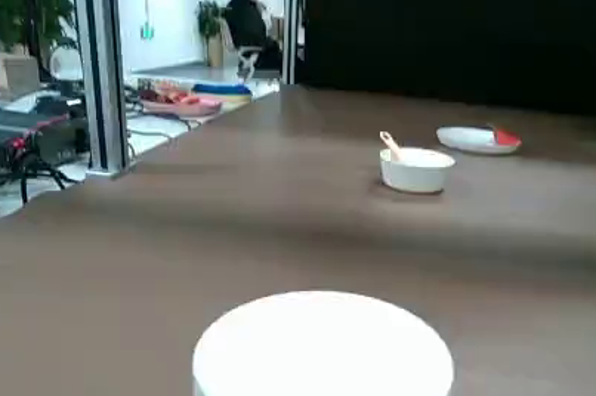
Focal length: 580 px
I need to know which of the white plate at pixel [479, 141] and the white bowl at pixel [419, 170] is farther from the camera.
The white plate
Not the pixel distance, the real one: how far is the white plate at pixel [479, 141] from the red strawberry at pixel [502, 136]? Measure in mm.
Approx. 72mm
